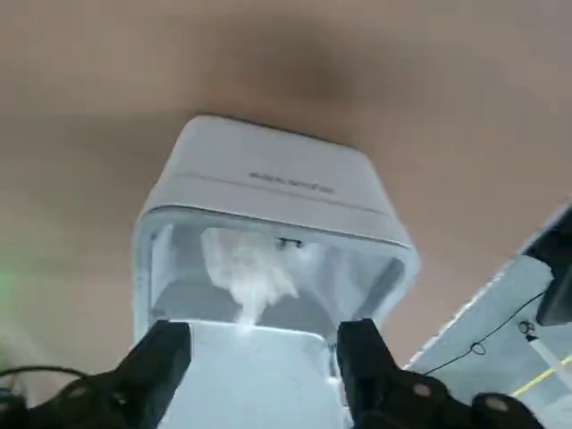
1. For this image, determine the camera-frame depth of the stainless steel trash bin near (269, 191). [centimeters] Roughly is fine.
18 centimetres
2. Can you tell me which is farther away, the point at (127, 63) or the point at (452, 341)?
the point at (452, 341)
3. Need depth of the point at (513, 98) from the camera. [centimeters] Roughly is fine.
25 centimetres
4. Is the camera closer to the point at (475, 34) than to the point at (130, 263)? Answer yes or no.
yes
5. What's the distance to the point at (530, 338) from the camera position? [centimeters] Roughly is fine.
135 centimetres
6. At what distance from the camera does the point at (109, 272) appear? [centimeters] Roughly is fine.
35 centimetres
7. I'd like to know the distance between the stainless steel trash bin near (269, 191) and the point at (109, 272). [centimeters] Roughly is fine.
25 centimetres
